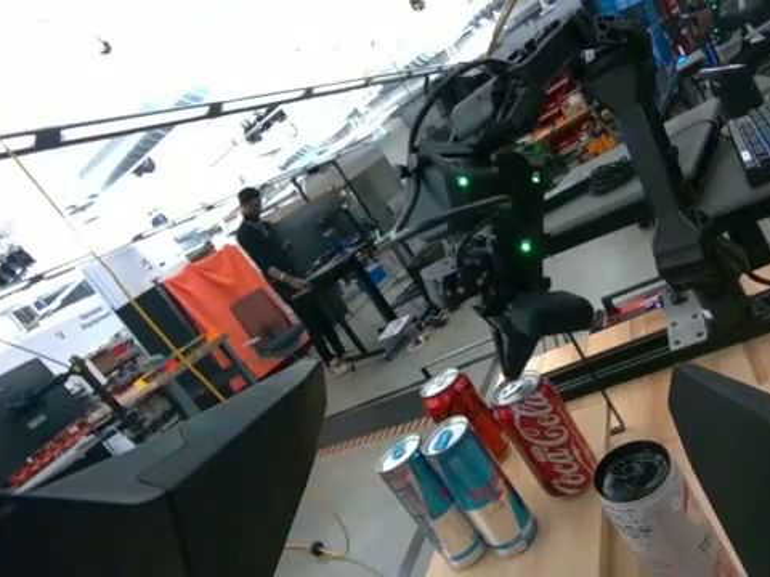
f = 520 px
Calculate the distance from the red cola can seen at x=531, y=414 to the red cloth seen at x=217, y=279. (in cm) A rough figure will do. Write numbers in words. Four hundred seventy-two centimetres.
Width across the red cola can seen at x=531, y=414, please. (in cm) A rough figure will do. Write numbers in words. Six centimetres.
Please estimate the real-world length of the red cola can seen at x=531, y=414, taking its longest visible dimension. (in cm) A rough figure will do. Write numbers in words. Thirteen centimetres.
